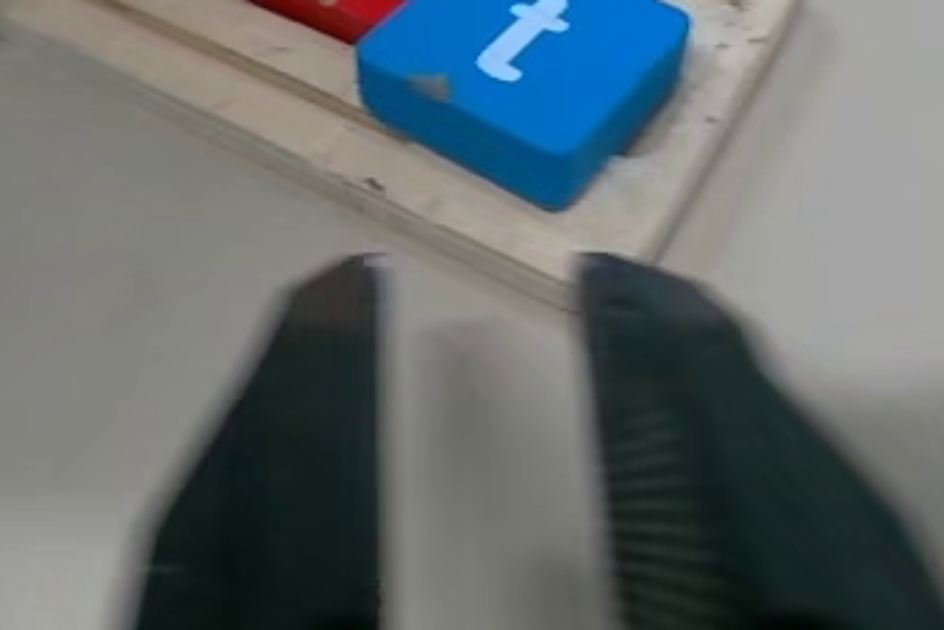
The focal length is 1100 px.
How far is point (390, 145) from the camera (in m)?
0.134
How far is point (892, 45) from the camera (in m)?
0.135
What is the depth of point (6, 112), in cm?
15.2
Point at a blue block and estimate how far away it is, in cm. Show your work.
Position in the image: (476, 73)
Edge pixels: (410, 2), (641, 124)
Size in the image = √((641 − 410)² + (124 − 2)²) = 261 px
True size ≈ 3.1 cm
Depth = focal length × true size / size in the image = 1100 × 3.1 / 261 = 13.1 cm
